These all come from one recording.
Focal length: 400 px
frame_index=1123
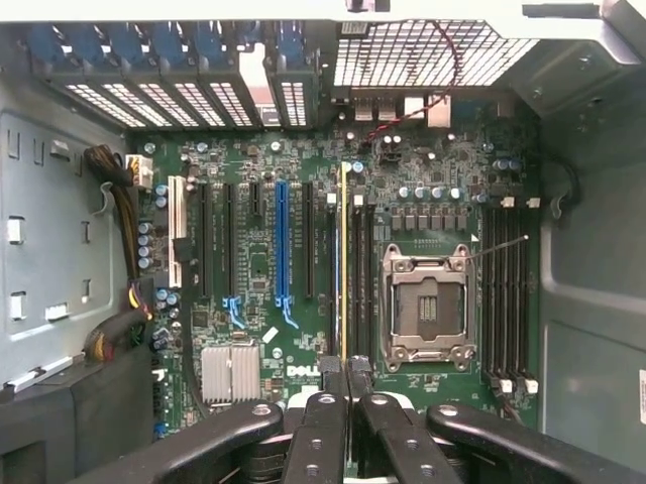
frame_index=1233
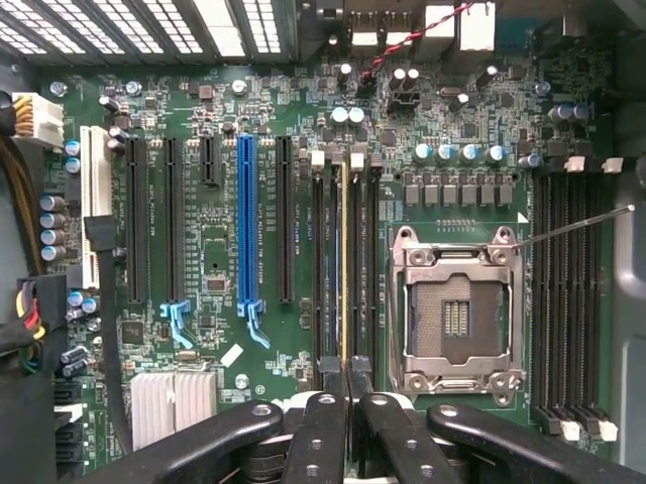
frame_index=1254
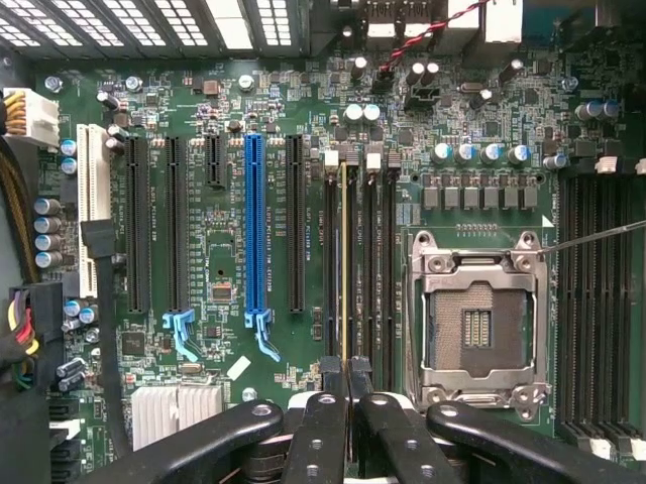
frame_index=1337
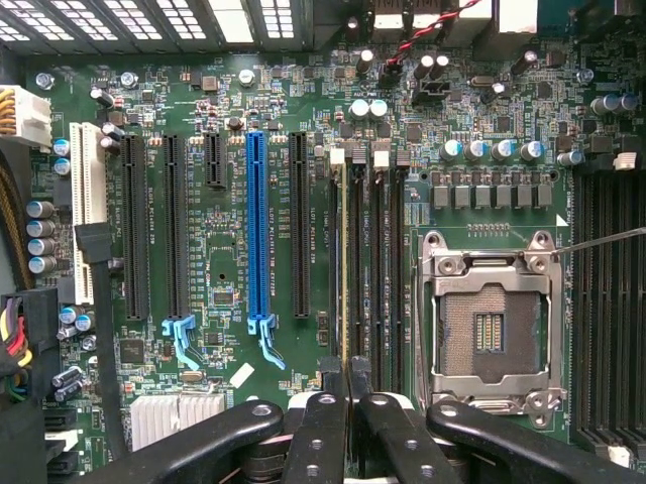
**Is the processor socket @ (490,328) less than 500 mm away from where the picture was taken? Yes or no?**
yes

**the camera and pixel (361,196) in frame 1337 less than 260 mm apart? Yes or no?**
yes

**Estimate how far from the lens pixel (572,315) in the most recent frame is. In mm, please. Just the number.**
205

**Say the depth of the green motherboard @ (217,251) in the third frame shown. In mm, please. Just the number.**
211

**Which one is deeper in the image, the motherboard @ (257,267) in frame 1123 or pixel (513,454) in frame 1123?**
motherboard @ (257,267) in frame 1123

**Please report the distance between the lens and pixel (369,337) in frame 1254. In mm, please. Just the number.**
211

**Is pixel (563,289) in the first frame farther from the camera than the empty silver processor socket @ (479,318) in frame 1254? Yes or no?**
yes

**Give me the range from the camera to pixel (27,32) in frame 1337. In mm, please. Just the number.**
177

